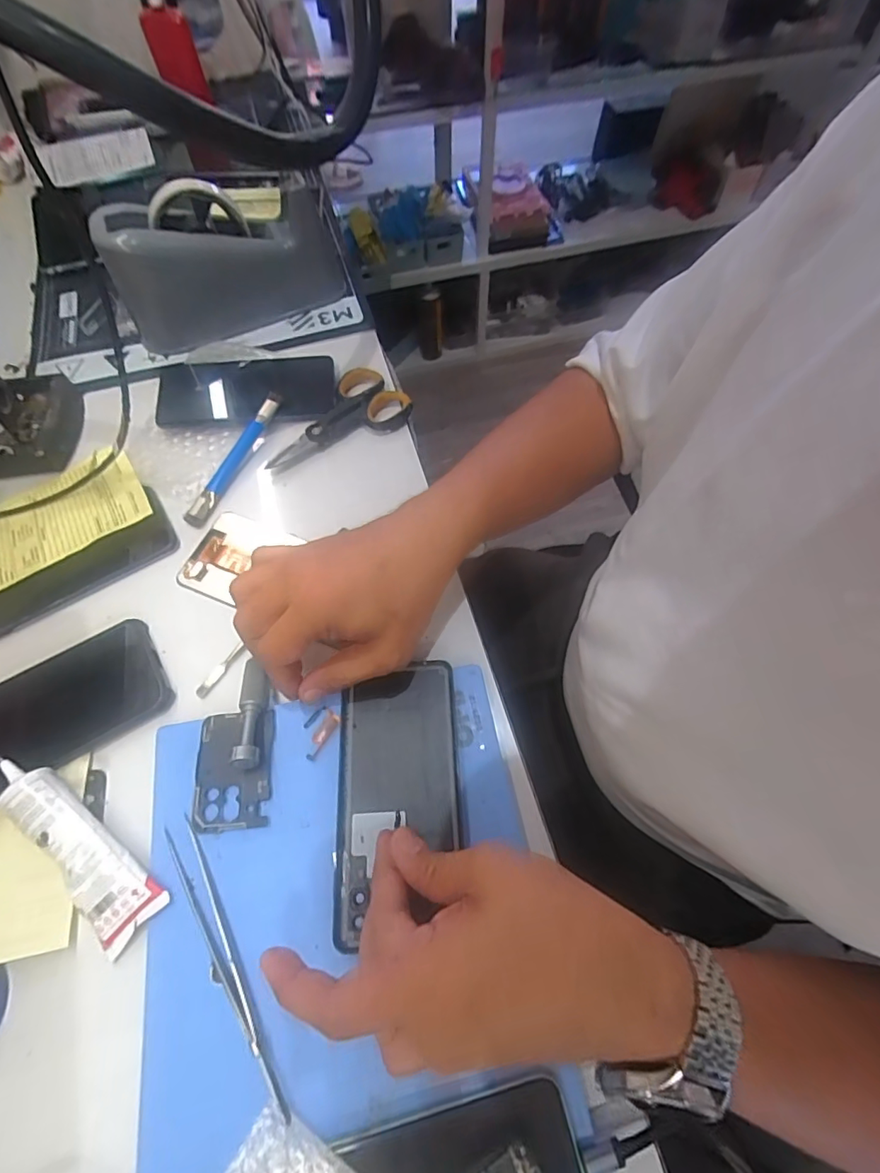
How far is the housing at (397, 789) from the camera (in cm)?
32.0
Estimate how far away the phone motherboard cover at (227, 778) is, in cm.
32.4
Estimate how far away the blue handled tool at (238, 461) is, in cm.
43.6
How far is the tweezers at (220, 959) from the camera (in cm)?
27.8
